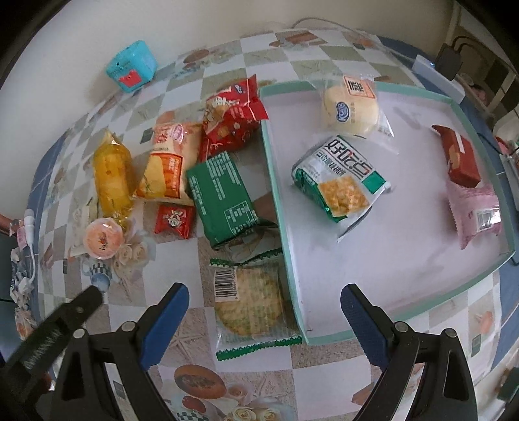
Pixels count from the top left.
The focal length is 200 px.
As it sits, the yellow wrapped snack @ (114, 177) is 4.8 cm tall.
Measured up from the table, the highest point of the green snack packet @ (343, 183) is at 3.2 cm.
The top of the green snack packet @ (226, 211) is 2.5 cm above the table.
